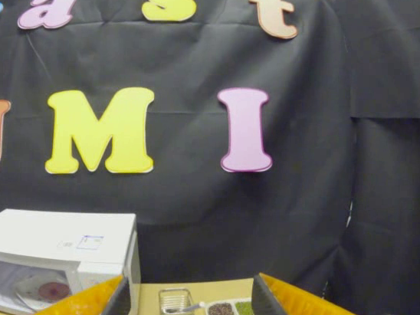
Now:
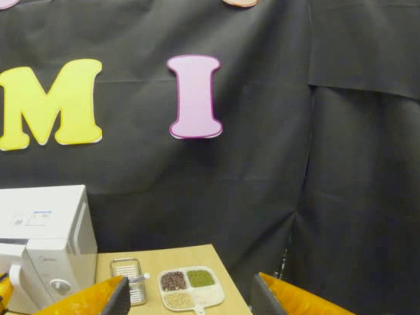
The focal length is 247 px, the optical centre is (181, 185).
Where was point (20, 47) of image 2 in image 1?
[72, 69]
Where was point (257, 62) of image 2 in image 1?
[302, 95]
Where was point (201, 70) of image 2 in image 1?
[251, 103]
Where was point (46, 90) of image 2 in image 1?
[98, 116]
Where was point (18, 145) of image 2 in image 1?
[67, 169]
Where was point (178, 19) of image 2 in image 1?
[226, 52]
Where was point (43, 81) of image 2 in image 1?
[95, 107]
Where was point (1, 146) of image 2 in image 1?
[49, 168]
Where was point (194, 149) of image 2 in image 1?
[243, 183]
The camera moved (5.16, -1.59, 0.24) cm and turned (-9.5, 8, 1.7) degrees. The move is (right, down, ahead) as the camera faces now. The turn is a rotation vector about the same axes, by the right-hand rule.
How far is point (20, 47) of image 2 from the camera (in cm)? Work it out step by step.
In image 1: (72, 69)
Lens distortion: too large to triangulate
Estimated depth ≈ 53.1 cm
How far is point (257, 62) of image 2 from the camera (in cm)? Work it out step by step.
In image 1: (302, 95)
Lens distortion: too large to triangulate
Estimated depth ≈ 72.9 cm
